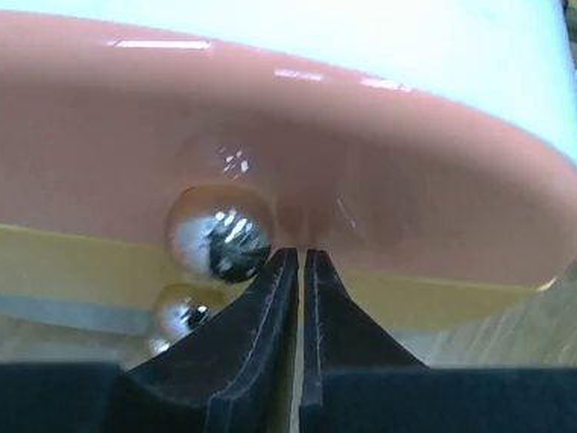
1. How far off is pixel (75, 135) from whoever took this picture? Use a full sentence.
Seen from the camera, pixel (75, 135) lies at a depth of 4.3 inches.
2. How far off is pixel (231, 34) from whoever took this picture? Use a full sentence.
Seen from the camera, pixel (231, 34) lies at a depth of 3.6 inches.
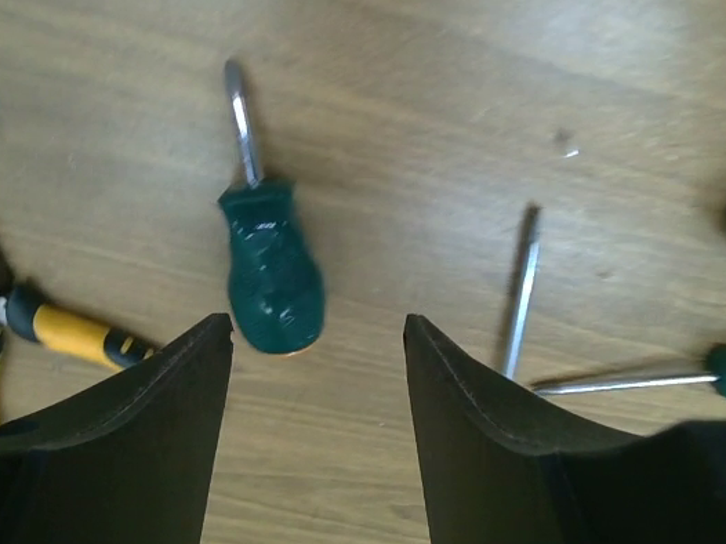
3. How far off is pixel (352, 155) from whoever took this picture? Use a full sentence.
Seen from the camera, pixel (352, 155) lies at a depth of 7.3 inches.
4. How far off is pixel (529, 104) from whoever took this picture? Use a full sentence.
Seen from the camera, pixel (529, 104) lies at a depth of 7.1 inches.
